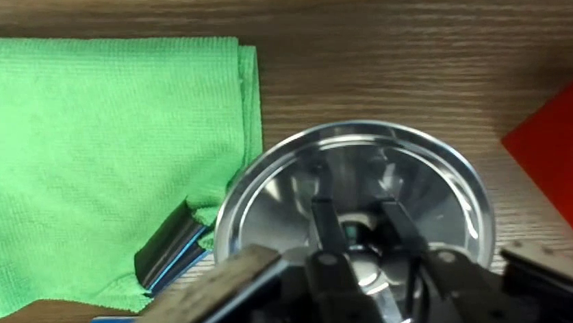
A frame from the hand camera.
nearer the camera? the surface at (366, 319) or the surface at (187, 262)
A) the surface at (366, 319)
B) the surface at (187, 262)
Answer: A
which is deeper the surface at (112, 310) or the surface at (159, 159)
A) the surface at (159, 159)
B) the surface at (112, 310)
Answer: B
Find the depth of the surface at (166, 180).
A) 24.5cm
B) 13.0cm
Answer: A
